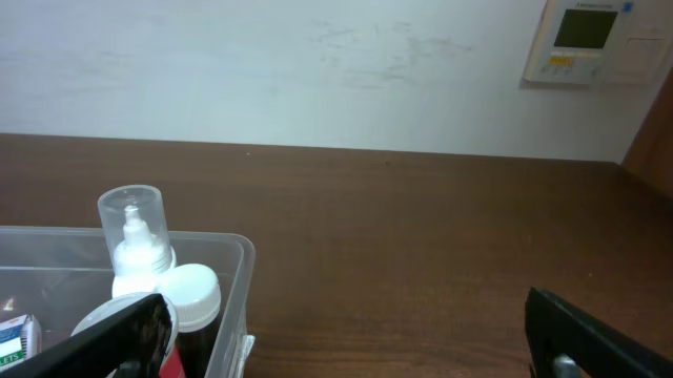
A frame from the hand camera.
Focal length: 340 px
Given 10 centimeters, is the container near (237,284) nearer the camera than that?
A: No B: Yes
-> A: No
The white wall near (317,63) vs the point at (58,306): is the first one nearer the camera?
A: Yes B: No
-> B: No
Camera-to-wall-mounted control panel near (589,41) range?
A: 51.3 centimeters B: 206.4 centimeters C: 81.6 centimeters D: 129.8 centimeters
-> A: 51.3 centimeters
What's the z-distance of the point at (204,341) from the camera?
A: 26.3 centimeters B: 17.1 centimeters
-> B: 17.1 centimeters
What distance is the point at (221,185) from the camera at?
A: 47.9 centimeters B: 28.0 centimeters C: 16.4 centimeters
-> A: 47.9 centimeters
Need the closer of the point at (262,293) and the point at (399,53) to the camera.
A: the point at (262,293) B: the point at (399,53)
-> A: the point at (262,293)
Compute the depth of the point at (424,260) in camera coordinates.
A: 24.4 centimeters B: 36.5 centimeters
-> B: 36.5 centimeters
